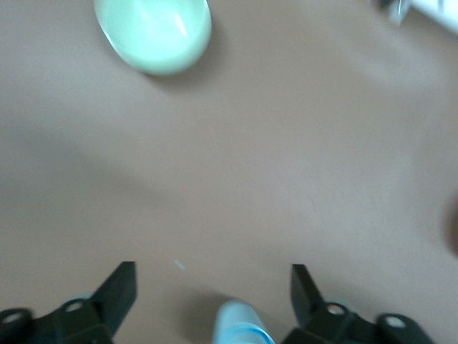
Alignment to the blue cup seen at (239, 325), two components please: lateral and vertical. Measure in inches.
0.8 in to the right and 5.4 in down
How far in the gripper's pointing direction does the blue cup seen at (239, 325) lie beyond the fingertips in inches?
6.4 in
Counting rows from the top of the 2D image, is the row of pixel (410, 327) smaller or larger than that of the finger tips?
larger
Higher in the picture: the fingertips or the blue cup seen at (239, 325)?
the fingertips
